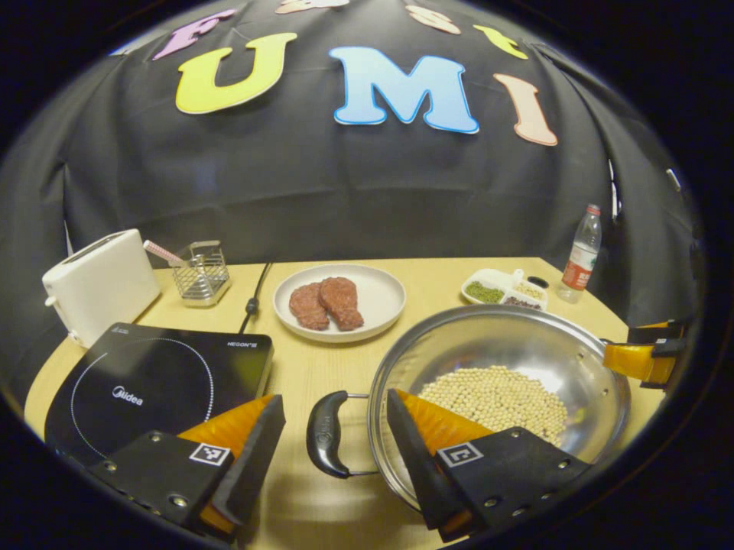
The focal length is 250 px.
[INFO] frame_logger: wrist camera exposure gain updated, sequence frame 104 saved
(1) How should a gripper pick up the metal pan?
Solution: Grip it by its black handle.
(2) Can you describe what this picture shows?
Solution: A gripper's jaws reach over a wooden table set with kitchen items and food, in front of a dark cloth backdrop hung with colourful letters.
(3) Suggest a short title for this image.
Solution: Robot Gripper at a Cooking Table
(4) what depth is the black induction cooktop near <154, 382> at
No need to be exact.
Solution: 16 cm.
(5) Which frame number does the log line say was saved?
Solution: The log line says frame 104 was saved.
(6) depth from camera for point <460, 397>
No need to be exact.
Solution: 23 cm.
